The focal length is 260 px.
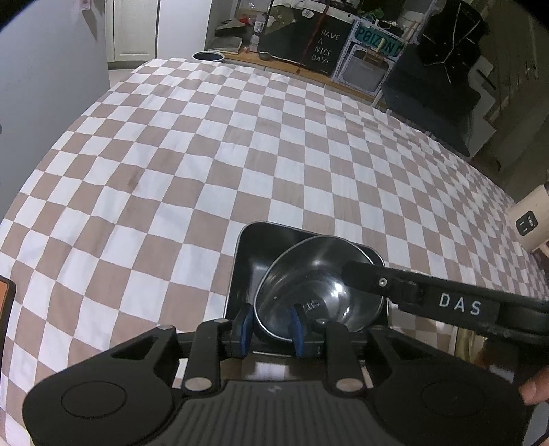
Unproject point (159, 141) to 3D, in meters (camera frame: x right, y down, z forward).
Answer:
(-0.146, -0.140, 0.284)

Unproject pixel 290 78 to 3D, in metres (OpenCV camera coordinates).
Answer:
(0.033, -0.358, 0.447)

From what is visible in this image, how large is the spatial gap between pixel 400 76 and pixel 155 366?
2.08m

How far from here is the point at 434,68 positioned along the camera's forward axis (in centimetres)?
121.8

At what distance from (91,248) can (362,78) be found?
2043mm

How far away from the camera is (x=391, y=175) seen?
0.37m

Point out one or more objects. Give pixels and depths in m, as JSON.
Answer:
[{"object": "round dark container", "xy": [208, 56], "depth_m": 1.437}, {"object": "tan-and-white checkered cloth", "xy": [240, 154], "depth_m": 0.304}, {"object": "black square dish", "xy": [247, 261], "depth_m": 0.223}]

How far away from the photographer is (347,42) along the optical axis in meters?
1.31

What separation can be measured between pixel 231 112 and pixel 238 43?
187.3 cm

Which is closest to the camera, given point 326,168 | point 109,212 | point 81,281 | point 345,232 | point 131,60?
point 81,281

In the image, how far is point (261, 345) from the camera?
18.7 cm

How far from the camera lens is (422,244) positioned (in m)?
0.32

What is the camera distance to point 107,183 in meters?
0.24

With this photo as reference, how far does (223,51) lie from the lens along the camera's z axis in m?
1.50

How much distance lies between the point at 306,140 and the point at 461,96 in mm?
2005

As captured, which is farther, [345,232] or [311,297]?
[345,232]

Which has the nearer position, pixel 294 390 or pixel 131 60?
pixel 294 390

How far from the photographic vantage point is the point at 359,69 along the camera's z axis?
1.48 meters
